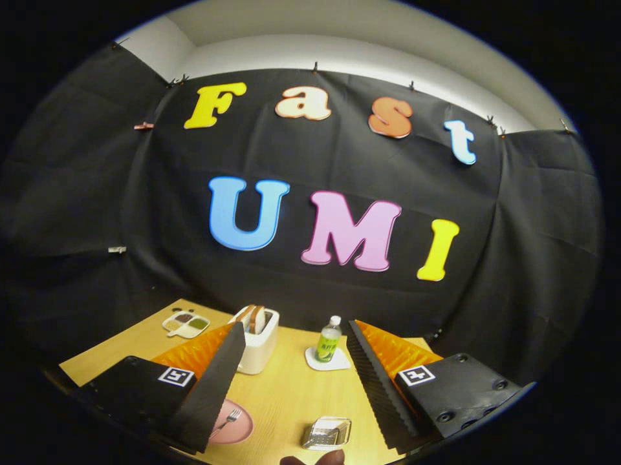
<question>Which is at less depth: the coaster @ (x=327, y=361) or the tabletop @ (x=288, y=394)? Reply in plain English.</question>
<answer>The tabletop is the nearer one.</answer>
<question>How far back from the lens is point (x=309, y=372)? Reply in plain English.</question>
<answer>Approximately 49.9 centimetres.</answer>
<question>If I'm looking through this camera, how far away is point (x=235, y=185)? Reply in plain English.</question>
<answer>Estimated at 74.7 centimetres.</answer>
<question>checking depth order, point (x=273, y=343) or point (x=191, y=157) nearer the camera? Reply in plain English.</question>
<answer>Point (x=273, y=343) is closer.</answer>
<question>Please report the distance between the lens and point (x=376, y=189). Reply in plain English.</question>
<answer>Roughly 73.1 centimetres from the viewpoint.</answer>
